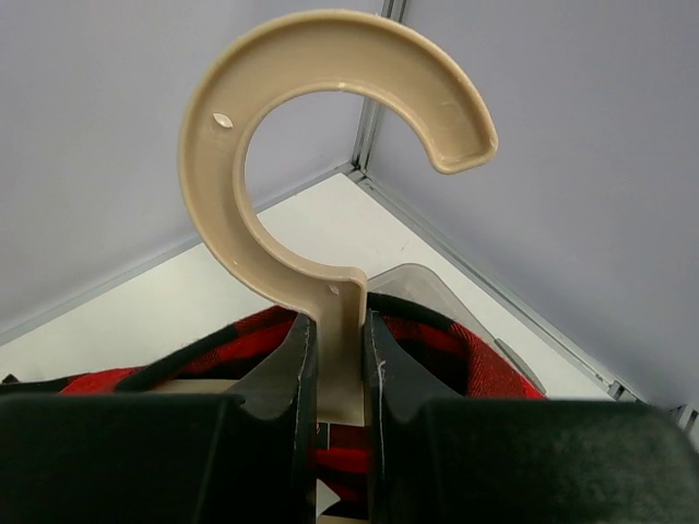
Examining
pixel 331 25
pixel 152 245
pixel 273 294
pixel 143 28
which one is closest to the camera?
pixel 331 25

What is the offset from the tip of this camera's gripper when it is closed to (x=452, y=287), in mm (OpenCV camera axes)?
(179, 18, 594)

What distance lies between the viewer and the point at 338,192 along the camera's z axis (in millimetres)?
844

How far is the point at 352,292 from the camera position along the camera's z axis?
0.118 metres

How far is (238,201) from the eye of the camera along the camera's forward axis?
10.2 centimetres

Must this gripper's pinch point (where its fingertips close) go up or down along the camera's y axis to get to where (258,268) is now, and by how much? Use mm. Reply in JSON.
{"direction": "up", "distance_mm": 19}

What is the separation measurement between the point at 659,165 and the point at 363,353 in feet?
1.906

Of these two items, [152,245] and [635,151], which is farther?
[152,245]

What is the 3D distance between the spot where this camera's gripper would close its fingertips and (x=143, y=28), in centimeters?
46.3

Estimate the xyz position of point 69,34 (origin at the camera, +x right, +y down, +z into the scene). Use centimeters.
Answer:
(-27.3, -22.4, 40.8)

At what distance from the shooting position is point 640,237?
1.938 ft

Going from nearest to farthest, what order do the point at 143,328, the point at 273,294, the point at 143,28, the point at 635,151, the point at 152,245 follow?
the point at 273,294 → the point at 143,28 → the point at 635,151 → the point at 143,328 → the point at 152,245

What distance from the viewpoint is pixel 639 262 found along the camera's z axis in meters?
0.609

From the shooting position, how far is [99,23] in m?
0.419

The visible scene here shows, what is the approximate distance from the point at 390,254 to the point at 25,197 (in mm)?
530

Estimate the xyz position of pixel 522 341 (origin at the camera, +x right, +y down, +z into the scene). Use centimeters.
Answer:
(28.3, 12.4, 69.9)

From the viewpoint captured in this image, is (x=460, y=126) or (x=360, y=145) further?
(x=360, y=145)

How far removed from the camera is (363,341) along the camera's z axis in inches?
4.90

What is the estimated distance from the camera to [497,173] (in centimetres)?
71.0

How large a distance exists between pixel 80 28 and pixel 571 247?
700 millimetres

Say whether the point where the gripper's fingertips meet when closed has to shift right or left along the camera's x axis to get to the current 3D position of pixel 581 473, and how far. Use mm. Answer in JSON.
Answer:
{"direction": "right", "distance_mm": 19}

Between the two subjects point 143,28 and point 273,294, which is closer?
point 273,294

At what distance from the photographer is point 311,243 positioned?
0.754 meters

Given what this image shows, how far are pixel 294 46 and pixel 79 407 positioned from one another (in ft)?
0.259

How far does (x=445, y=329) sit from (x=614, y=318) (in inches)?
26.81

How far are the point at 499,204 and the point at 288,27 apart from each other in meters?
0.707

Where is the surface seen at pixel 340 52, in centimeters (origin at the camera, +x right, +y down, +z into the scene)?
(-0.2, -4.5, 8.9)
